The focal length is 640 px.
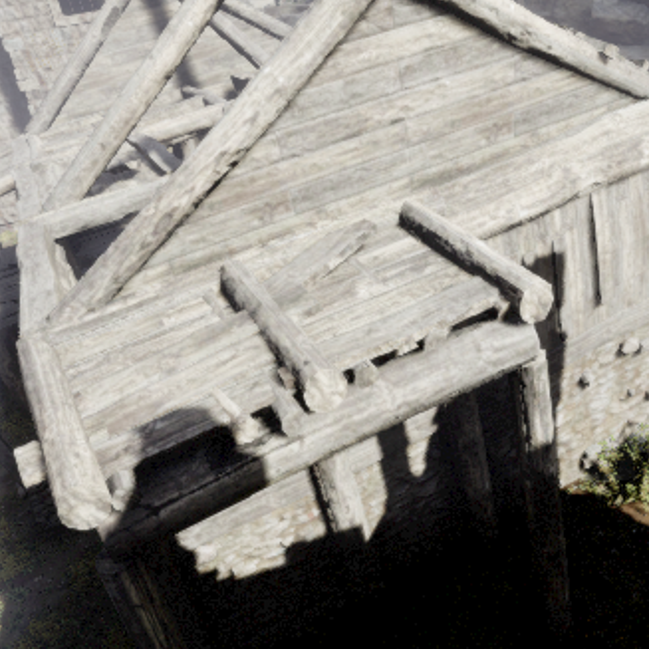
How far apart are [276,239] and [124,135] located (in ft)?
15.1

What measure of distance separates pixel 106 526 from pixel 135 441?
759 millimetres

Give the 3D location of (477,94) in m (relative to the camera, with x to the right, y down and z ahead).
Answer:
(1.80, -2.59, 7.78)

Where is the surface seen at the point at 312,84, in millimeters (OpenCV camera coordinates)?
(-89, -2369, 6967)

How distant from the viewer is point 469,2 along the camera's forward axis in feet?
23.3

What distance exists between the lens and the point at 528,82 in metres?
7.99

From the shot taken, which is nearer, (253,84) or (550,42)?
(253,84)

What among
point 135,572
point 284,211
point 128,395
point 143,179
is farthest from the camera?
point 143,179

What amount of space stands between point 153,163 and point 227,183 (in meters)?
6.00

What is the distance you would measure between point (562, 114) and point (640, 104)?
127 cm

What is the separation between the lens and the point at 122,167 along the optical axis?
1210 centimetres

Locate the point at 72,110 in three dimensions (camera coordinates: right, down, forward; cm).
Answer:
(-679, -563, 1901)

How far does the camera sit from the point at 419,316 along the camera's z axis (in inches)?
245

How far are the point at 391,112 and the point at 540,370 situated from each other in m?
3.29

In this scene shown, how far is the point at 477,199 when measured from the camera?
27.1 ft

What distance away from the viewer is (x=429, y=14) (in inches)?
282

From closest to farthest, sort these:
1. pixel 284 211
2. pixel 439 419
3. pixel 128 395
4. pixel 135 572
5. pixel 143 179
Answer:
pixel 135 572
pixel 128 395
pixel 284 211
pixel 439 419
pixel 143 179

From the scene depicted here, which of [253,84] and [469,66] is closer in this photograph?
[253,84]

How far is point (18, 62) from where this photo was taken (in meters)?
25.9

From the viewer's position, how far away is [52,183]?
13.2 metres

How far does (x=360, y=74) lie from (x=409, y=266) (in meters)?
2.03

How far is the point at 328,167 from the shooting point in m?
7.41

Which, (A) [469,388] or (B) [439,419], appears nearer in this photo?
(A) [469,388]
